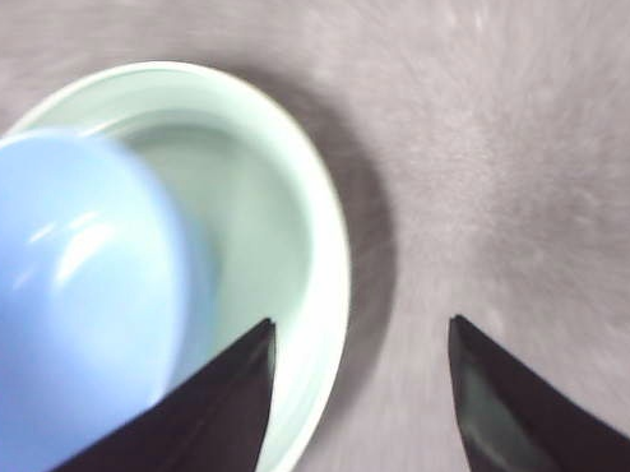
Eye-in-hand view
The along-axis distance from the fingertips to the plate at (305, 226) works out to 4.3 inches.
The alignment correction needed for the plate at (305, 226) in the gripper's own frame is 0.9 inches left and 0.9 inches down.
